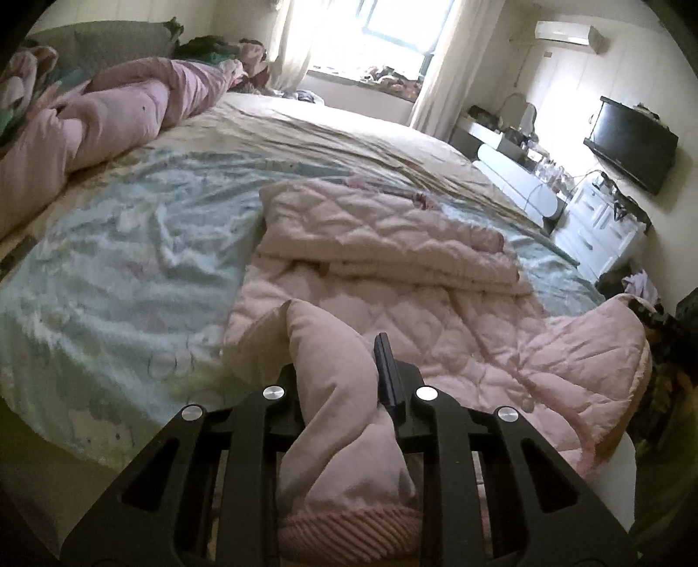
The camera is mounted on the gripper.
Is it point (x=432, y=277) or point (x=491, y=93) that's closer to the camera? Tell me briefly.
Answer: point (x=432, y=277)
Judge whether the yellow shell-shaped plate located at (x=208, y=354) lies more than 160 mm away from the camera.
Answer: I don't see any yellow shell-shaped plate in this image.
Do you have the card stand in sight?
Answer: nope
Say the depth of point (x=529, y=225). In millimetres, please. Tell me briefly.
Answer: 873 mm.
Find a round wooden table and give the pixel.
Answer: I can't spot any round wooden table.
